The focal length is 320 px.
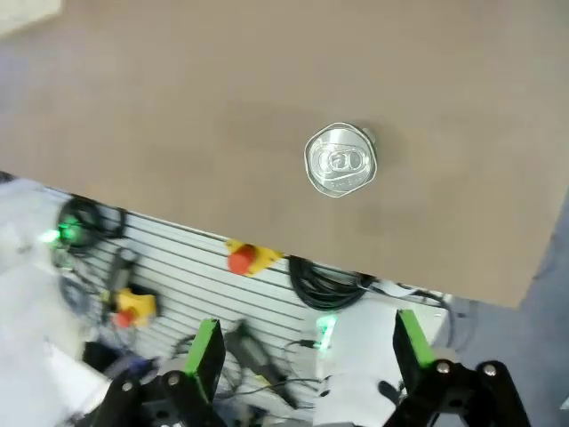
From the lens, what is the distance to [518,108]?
0.258 metres

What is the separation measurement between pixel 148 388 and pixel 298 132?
320 millimetres

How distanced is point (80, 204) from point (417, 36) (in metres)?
0.715

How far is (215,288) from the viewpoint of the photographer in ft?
2.069

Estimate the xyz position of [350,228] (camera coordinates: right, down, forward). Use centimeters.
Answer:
(8.8, 0.5, 37.8)

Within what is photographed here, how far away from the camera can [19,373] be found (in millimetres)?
869

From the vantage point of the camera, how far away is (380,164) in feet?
1.110

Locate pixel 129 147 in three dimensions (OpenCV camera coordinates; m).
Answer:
(-0.232, -0.120, 0.464)

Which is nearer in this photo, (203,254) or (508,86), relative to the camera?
(508,86)

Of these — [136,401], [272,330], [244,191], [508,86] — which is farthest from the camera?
[272,330]

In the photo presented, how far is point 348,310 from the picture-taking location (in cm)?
52.5

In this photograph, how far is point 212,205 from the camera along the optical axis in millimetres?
440

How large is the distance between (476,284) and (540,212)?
0.120m

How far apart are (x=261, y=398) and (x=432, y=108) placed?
70.9 cm

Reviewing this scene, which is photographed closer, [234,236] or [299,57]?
[299,57]

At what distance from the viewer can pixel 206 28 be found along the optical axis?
35.2 centimetres

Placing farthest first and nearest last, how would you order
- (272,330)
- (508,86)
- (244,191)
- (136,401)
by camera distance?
(272,330)
(244,191)
(508,86)
(136,401)

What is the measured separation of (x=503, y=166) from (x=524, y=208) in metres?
0.057

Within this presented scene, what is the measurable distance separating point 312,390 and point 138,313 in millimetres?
409

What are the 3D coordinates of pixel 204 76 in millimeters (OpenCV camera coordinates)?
(-93, -188, 379)

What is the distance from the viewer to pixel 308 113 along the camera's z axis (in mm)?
348

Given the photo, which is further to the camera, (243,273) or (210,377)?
(243,273)

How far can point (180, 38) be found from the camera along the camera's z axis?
370mm
